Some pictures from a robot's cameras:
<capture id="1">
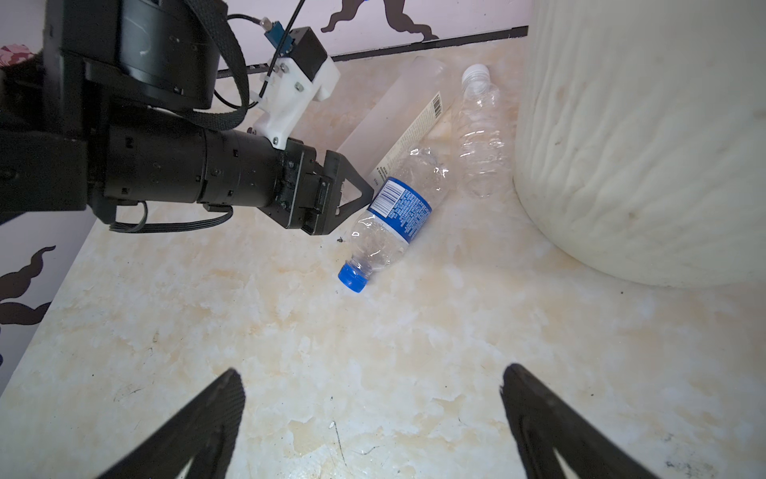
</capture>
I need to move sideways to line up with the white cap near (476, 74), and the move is 14 centimetres right.
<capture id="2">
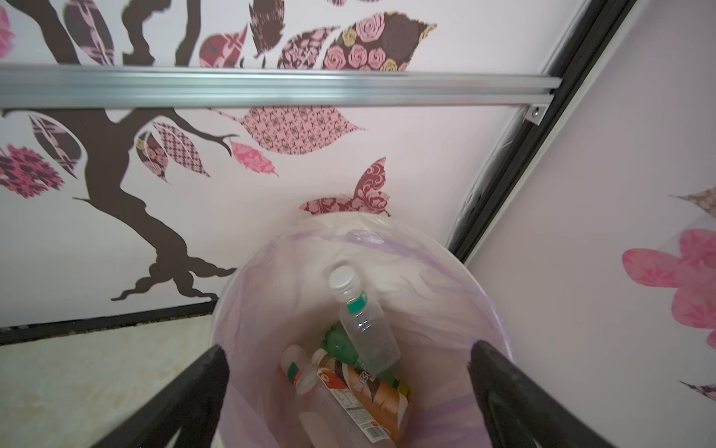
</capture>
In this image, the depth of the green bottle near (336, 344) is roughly 39 centimetres.
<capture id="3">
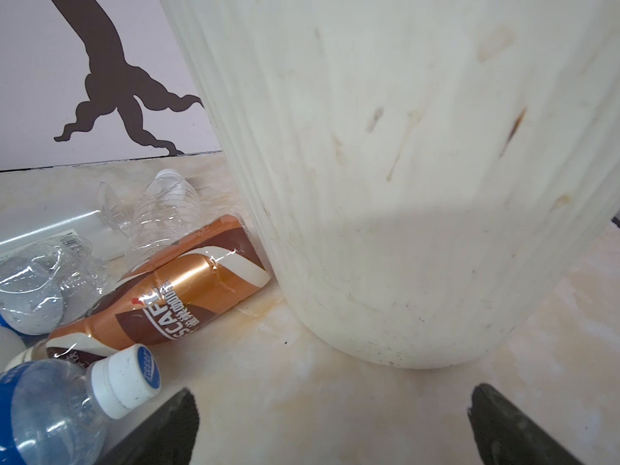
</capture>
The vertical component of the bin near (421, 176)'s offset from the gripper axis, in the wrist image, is 7 centimetres up.
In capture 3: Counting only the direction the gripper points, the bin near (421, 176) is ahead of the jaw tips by 2 centimetres.
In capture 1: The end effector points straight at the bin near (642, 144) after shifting 12 centimetres right and 6 centimetres up.
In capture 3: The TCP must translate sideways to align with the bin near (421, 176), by 3 centimetres right.
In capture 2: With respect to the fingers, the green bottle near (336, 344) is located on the left.
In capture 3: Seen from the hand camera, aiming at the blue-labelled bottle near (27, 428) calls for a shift down.
